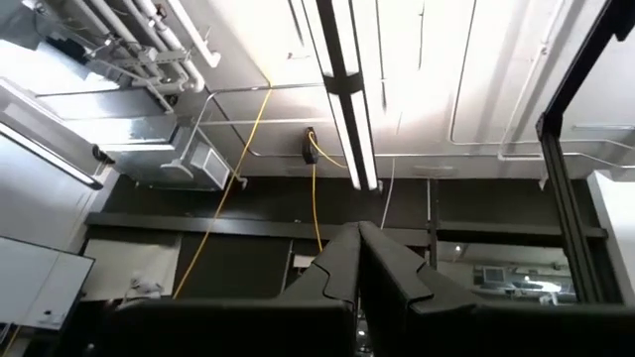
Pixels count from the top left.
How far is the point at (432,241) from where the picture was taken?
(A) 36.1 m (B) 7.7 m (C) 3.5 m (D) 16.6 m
(C)
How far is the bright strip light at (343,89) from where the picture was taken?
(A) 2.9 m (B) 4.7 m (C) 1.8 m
(C)
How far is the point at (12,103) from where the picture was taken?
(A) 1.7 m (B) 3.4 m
(B)
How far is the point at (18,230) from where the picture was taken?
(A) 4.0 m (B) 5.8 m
(A)
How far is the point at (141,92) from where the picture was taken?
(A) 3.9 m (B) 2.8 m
(B)
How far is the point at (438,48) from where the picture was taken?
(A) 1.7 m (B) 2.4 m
(B)
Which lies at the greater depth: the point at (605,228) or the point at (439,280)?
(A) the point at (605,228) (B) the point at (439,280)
(A)
